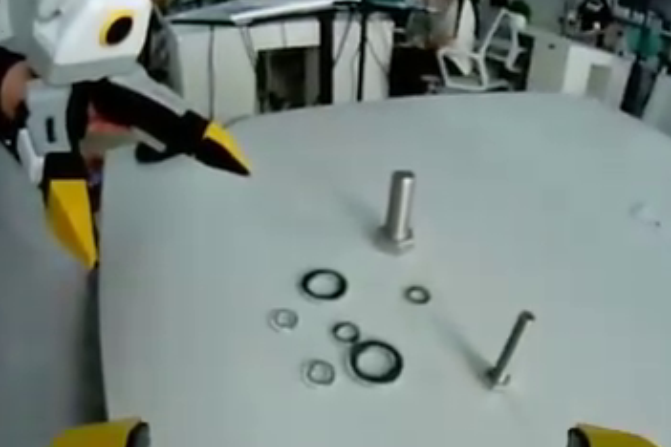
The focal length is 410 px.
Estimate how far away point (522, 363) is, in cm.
24.4
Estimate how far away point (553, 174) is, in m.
0.482
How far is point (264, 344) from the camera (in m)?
0.256
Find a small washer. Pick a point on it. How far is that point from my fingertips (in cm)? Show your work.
Where the fingertips would meet: pixel (352, 439), depth ≈ 12.5 cm
Small washer: pixel (373, 346), depth ≈ 25.7 cm
Ahead = object depth - fingertip depth = 25.7 - 12.5 = 13.2 cm
Right of the fingertips ≈ 1.8 cm
Down from the fingertips ≈ -0.2 cm
Distance = √(ahead² + right² + down²) = √(13.2² + 1.8² + (-0.2)²) = 13.3 cm
